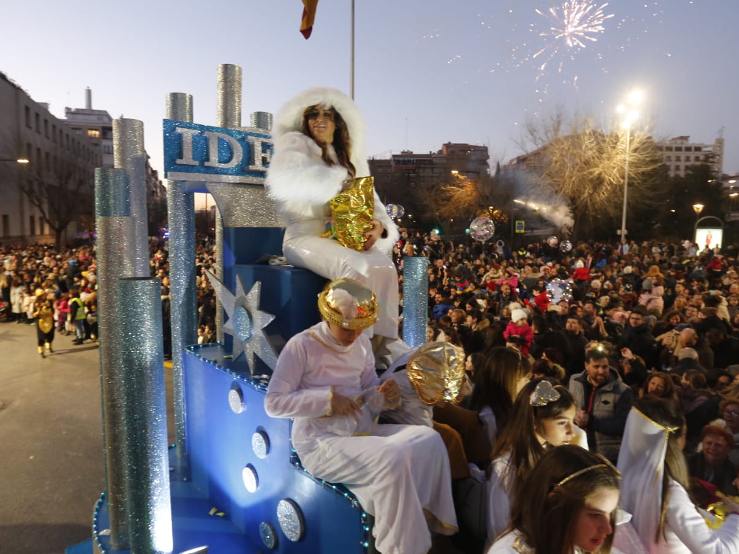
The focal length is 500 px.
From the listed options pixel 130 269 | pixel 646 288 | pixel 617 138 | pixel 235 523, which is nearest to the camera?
pixel 130 269

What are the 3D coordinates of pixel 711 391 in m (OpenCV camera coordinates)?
(3.31, 1.11, 5.07)

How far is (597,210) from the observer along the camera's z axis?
31.4 meters

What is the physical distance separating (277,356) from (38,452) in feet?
18.5

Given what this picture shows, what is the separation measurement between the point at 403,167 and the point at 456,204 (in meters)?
19.4

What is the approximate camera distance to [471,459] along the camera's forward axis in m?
3.05

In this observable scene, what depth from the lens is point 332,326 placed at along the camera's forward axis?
2721 mm

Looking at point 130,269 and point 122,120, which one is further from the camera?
point 122,120

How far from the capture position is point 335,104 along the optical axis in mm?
3974

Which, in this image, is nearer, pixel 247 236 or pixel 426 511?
pixel 426 511

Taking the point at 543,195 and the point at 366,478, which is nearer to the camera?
the point at 366,478

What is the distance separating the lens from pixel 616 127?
2928cm

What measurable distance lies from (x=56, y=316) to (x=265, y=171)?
13.0 metres

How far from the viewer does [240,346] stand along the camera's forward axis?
12.2 ft

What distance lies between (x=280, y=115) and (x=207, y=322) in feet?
22.8

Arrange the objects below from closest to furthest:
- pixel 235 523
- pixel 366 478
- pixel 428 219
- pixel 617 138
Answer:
1. pixel 366 478
2. pixel 235 523
3. pixel 617 138
4. pixel 428 219

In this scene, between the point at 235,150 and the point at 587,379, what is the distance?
12.8 feet

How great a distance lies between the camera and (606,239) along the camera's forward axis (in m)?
35.1

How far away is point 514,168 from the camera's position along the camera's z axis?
39.5m

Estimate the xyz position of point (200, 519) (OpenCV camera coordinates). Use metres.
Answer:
(-1.31, 1.87, 3.79)

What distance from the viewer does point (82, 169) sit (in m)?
42.3

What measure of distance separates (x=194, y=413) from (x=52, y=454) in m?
4.06

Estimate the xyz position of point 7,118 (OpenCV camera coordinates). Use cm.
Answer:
(-2508, -1096, 3272)
